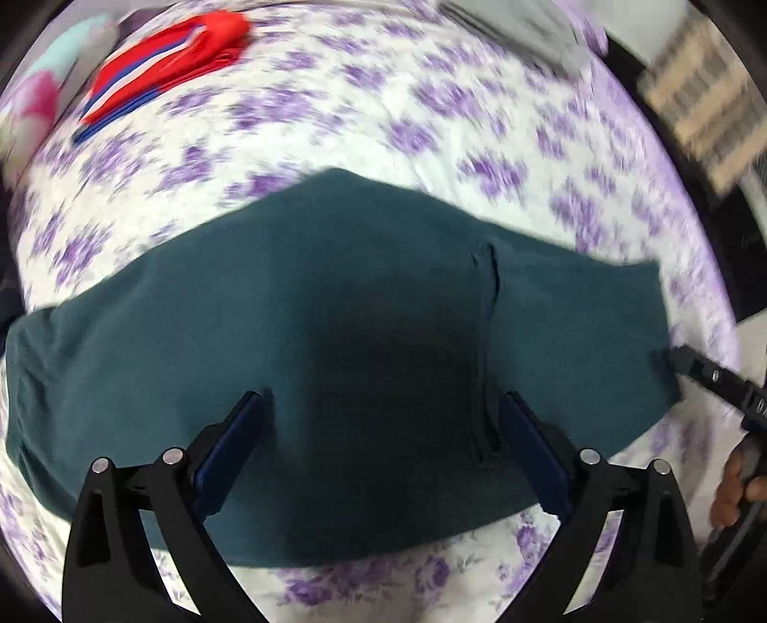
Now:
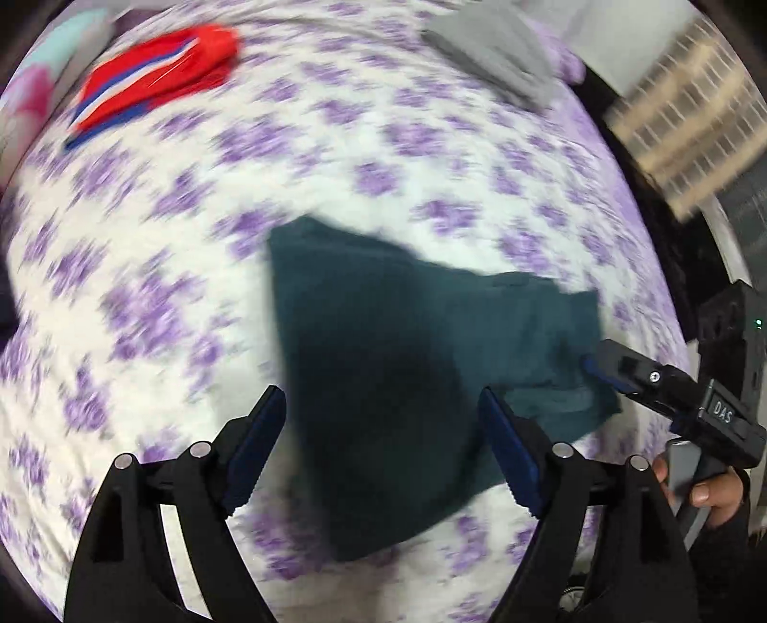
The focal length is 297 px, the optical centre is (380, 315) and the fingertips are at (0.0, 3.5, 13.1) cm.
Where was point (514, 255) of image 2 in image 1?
[569, 219]
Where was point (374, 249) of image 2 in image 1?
[418, 210]
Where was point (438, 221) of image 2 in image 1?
[486, 180]
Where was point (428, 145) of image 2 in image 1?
[463, 105]
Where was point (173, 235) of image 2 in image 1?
[181, 205]
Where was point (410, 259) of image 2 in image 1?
[459, 219]
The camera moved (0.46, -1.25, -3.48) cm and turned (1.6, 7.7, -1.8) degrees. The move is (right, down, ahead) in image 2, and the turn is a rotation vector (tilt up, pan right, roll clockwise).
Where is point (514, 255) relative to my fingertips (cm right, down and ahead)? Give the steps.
In image 1: (569, 219)
Lens distortion: too large to triangulate
Estimated depth ≈ 25.1 cm
Right of the camera ≈ 12.4 cm
Down from the camera ≈ -5.6 cm
Offset = (right, down, depth) − fingertips = (12.4, -5.6, 25.1) − (0.0, 3.5, 13.1) = (12.4, -9.1, 12.0) cm
Between the fingers? no
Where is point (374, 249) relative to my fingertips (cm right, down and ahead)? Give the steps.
In image 1: (418, 210)
Lens distortion: too large to triangulate
Estimated depth ≈ 19.7 cm
Right of the camera = (x − centre x) × depth / focal length = (374 − 380) × 19.7 / 297 = -0.4 cm
Down from the camera = (y − centre y) × depth / focal length = (249 − 315) × 19.7 / 297 = -4.4 cm
Offset = (right, down, depth) − fingertips = (-0.4, -4.4, 19.7) − (0.0, 3.5, 13.1) = (-0.4, -7.9, 6.6) cm
Between the fingers? no
